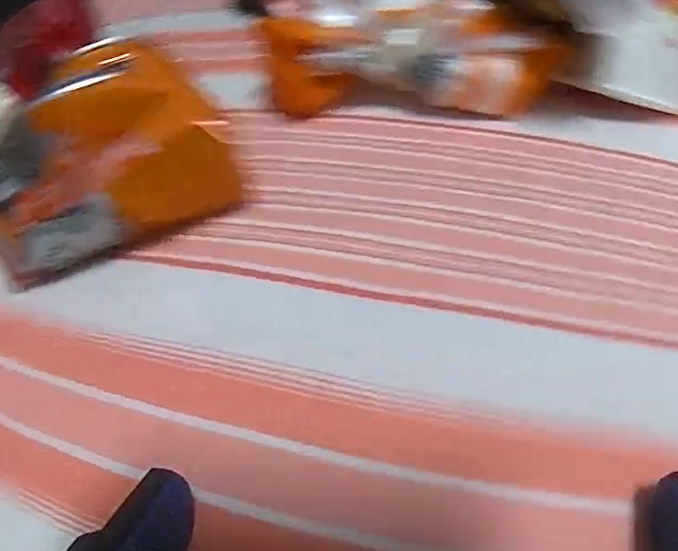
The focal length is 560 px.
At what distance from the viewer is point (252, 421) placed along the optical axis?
140 millimetres

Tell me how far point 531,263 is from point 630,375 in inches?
1.79

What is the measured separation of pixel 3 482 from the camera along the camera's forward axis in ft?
0.446

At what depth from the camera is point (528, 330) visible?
146mm

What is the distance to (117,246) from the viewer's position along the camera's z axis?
0.184 m

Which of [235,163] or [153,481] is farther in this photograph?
[235,163]

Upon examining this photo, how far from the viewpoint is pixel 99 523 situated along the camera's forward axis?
12.5 cm

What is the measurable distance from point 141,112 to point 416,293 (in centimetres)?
10.1

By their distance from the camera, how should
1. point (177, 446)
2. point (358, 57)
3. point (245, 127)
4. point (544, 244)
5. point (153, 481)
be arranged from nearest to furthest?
point (153, 481) < point (177, 446) < point (544, 244) < point (358, 57) < point (245, 127)

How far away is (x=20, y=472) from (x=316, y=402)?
92 mm

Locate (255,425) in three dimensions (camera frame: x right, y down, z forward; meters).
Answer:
(-0.022, 0.038, 0.139)

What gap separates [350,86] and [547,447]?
0.546 feet

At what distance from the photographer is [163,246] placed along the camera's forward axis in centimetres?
18.2

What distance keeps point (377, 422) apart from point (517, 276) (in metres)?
0.061

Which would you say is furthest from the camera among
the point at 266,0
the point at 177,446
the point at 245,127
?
the point at 266,0

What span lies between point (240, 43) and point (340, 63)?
104 mm

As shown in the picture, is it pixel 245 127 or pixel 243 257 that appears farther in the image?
pixel 245 127

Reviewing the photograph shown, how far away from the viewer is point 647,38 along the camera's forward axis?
0.180 meters

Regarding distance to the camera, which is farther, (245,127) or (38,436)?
(245,127)

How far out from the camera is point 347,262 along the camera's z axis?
0.549ft

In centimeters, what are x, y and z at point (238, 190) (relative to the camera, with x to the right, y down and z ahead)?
(-3.4, -2.8, 18.3)

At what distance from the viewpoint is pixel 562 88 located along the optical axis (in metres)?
0.217

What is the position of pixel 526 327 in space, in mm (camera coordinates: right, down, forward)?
(51, 14, 147)
